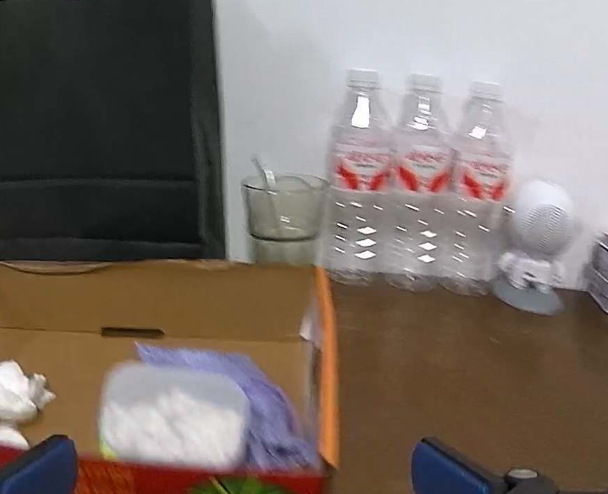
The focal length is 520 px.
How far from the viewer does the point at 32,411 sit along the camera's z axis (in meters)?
0.307

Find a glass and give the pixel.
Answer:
(284, 215)

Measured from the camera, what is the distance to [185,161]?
0.451 meters

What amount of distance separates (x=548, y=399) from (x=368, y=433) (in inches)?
6.31

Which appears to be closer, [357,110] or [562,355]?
[562,355]

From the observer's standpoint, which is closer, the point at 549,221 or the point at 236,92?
the point at 549,221

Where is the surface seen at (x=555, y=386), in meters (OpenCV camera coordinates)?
(0.215, 0.109, 0.387)

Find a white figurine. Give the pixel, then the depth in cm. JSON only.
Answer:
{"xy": [533, 249], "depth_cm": 51.1}

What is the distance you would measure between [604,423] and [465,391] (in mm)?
121

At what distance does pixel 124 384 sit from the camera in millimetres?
214

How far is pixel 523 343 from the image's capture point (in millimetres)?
450

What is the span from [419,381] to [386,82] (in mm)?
313

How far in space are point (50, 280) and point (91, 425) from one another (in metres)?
0.156

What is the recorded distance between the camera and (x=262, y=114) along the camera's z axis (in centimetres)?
55.1

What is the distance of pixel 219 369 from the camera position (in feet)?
1.148

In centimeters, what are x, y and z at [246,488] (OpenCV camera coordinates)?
(-2.3, 10.4, 20.5)

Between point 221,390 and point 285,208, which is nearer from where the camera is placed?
point 221,390

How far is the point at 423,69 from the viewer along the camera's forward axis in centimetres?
51.9

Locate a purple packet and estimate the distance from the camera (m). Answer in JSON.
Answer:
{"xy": [273, 402], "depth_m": 0.318}

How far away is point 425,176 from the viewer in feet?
1.648
